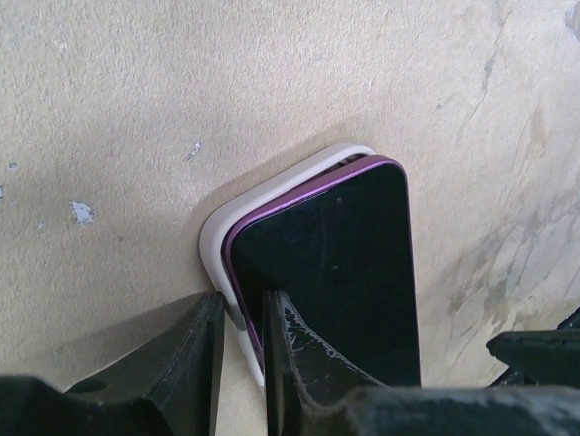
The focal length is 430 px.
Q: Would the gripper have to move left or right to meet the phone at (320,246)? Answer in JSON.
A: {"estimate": "right"}
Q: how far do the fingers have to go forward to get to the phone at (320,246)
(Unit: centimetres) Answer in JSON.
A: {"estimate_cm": 1.2}
